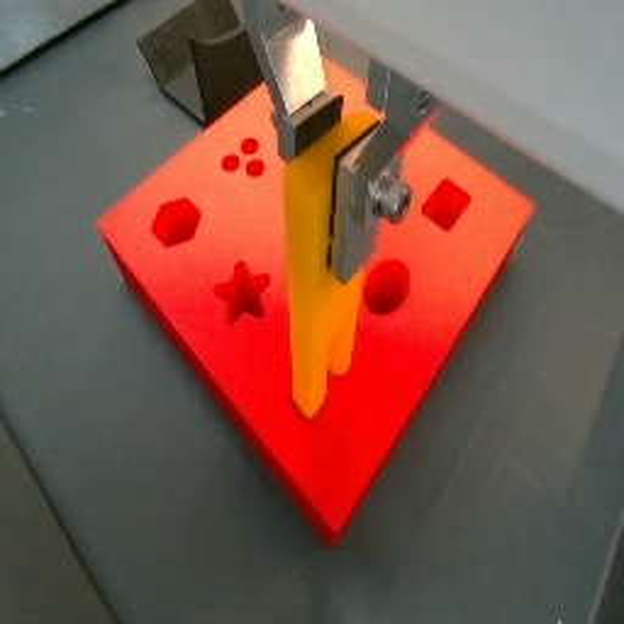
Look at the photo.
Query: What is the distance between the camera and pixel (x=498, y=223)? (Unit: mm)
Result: 274 mm, roughly.
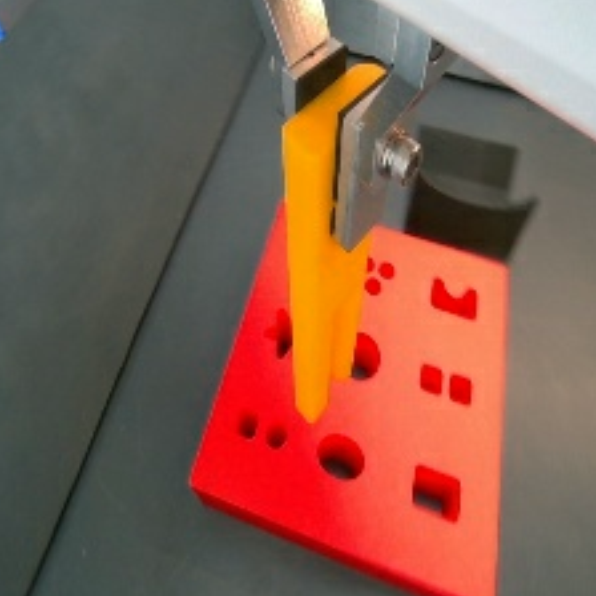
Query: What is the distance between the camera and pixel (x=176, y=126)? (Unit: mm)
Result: 488 mm, roughly.
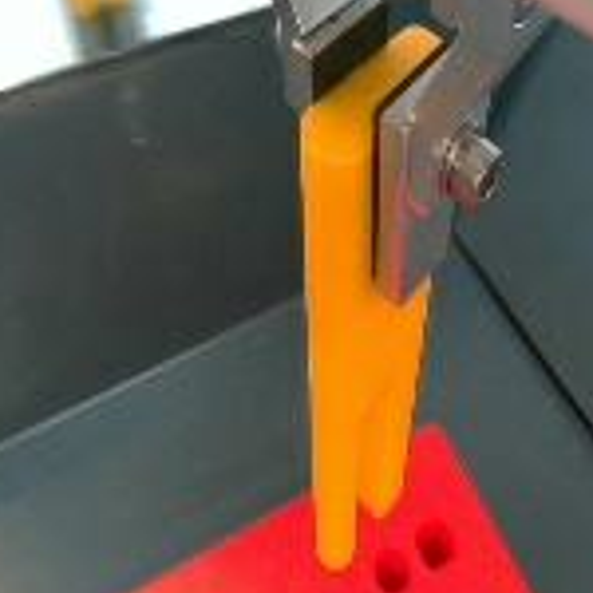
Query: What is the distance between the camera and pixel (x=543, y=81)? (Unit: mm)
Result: 443 mm, roughly.
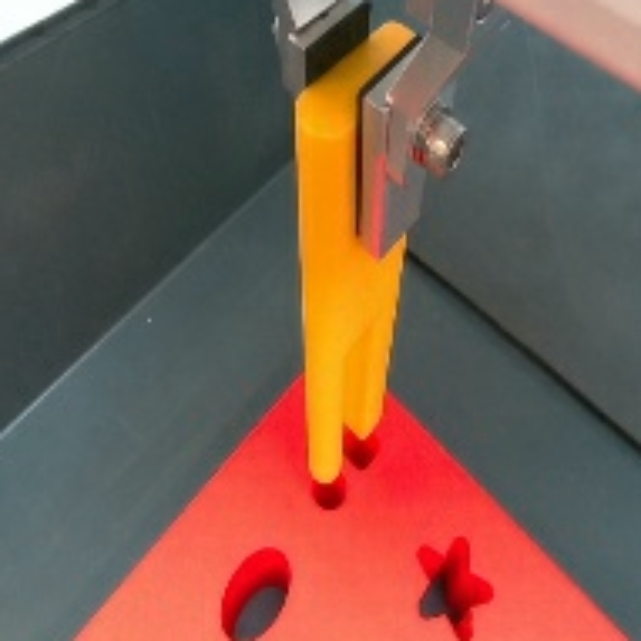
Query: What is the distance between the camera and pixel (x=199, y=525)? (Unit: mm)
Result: 263 mm, roughly.
